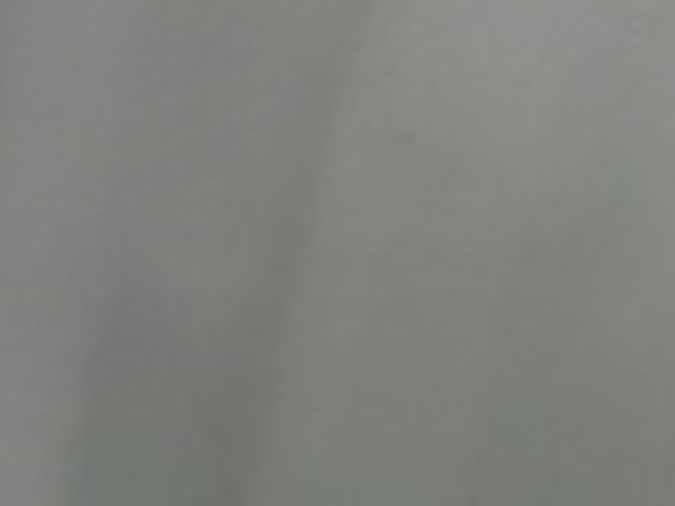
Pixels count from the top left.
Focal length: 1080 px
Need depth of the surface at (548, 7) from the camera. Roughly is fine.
Estimated at 0.20 m.

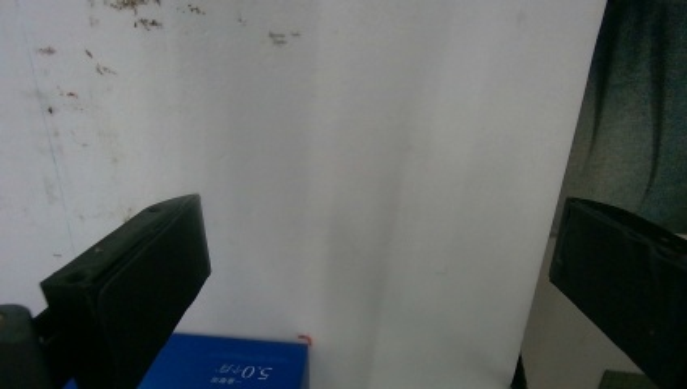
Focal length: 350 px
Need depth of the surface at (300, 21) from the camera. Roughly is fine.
Estimated at 0.18 m.

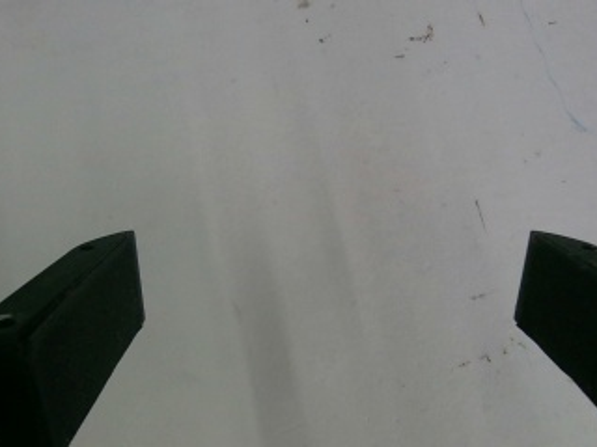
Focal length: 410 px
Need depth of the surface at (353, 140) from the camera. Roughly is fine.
Estimated at 0.20 m.

